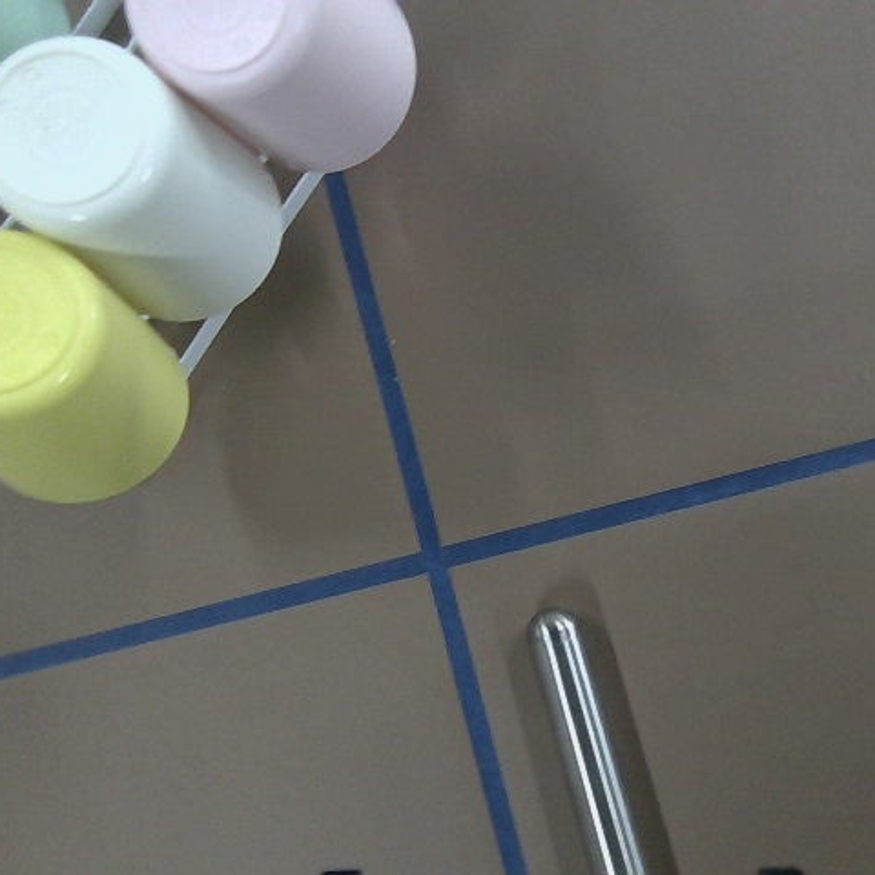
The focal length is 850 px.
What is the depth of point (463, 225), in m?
0.39
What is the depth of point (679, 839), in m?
0.37
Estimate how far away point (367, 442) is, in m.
0.38
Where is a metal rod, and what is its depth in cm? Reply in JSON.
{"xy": [555, 633], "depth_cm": 35.9}
